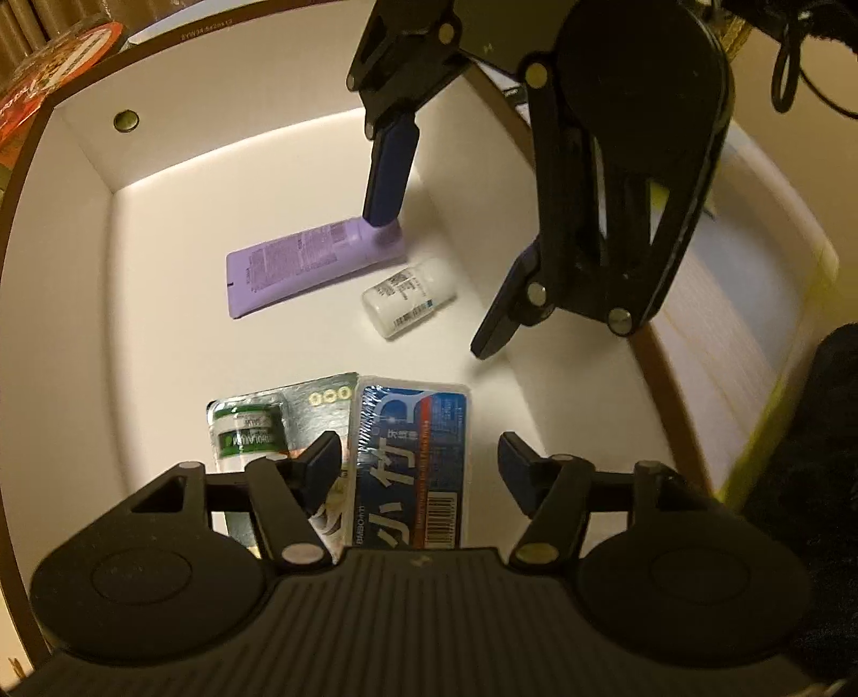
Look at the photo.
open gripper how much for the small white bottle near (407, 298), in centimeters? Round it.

3 centimeters

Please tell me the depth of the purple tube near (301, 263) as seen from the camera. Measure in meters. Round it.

0.21 meters

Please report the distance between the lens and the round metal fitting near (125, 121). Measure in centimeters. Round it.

19 centimeters

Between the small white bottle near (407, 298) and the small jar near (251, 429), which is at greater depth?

the small white bottle

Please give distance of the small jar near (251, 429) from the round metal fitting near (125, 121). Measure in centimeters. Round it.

23 centimeters

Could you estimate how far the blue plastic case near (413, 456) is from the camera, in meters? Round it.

0.17 meters

